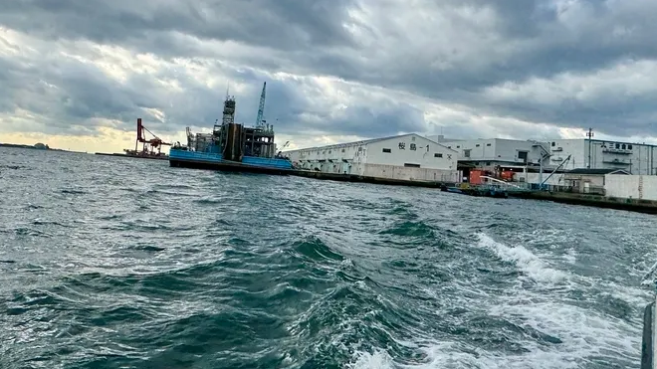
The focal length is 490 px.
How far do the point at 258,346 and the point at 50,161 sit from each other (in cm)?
7949

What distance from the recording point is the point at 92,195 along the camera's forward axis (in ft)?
75.3

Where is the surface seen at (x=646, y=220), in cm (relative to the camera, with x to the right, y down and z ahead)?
(2153, 212, 3647)

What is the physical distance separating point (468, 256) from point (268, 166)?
60.3m

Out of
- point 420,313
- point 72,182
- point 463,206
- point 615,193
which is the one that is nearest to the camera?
point 420,313

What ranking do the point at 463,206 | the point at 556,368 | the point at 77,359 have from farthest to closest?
the point at 463,206 → the point at 556,368 → the point at 77,359

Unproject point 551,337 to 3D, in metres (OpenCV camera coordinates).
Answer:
(3.03, 2.05, 7.43)

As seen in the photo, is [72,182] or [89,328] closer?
[89,328]

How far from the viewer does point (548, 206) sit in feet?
147

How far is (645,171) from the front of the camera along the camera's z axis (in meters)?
63.7

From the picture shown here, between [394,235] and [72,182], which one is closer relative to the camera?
[394,235]

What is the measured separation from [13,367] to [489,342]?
18.6 ft

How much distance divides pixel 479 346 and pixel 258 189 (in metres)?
33.9

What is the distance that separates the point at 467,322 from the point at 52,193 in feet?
68.7

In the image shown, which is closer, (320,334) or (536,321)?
(320,334)

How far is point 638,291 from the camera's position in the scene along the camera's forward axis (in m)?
11.2

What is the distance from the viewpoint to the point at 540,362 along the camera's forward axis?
6.42 m

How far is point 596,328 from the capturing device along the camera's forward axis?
8142 mm

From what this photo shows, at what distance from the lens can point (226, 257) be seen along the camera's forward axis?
35.3 feet

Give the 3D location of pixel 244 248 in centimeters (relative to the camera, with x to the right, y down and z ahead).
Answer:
(-212, 148, 1200)

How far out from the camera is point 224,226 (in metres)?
15.8

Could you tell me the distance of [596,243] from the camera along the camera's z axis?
64.3 ft

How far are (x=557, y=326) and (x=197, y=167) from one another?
7036 cm
